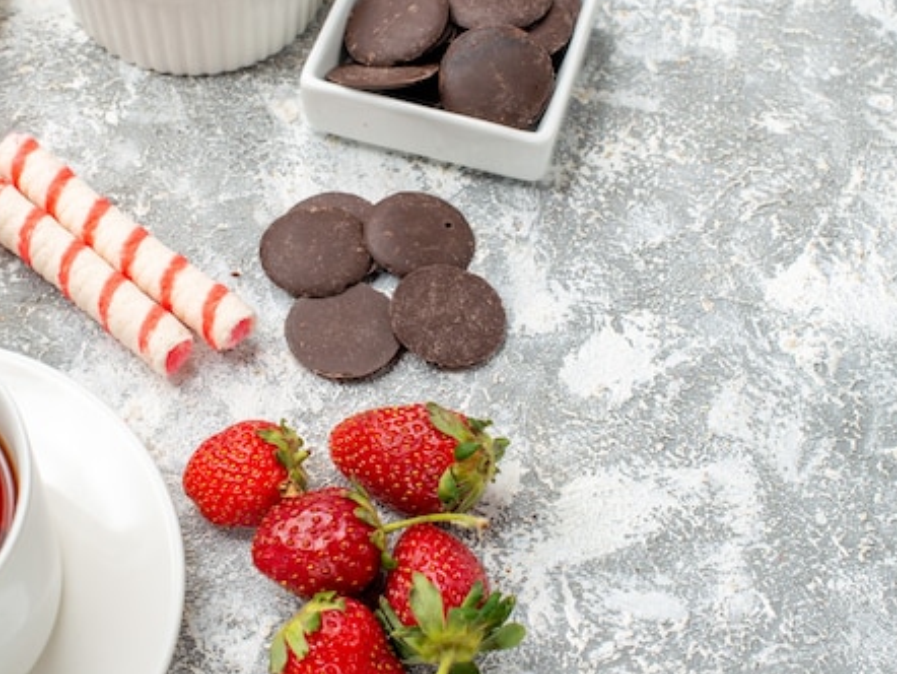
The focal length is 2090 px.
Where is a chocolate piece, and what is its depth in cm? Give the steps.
Pixel: (447, 315)
Edges: (394, 291), (502, 342)
Span in pixels = sqrt((502 - 394)^2 + (342 - 291)^2) = 119 px
Real span: about 3.5 cm
Distance from the camera = focal length * real span / span in pixels = 2090 * 3.5 / 119 = 61.5 cm
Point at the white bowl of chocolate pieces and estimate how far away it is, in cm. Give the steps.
Pixel: (453, 49)
Edges: (307, 59), (589, 37)
Span in pixels = sqrt((589 - 307)^2 + (59 - 37)^2) = 283 px
Real span: about 8.8 cm
Distance from the camera = focal length * real span / span in pixels = 2090 * 8.8 / 283 = 65.0 cm
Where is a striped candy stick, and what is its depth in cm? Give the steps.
Pixel: (124, 242)
Edges: (1, 145), (244, 338)
Span in pixels = sqrt((244 - 1)^2 + (338 - 145)^2) = 310 px
Real span: about 9.2 cm
Distance from the camera = focal length * real span / span in pixels = 2090 * 9.2 / 310 = 62.0 cm
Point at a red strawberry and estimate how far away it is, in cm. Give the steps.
Pixel: (417, 457)
Edges: (331, 445), (496, 467)
Span in pixels = sqrt((496 - 331)^2 + (467 - 445)^2) = 166 px
Real span: about 4.5 cm
Distance from the camera = focal length * real span / span in pixels = 2090 * 4.5 / 166 = 56.7 cm
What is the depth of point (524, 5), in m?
0.66
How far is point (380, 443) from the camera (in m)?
0.57
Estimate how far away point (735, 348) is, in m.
0.62
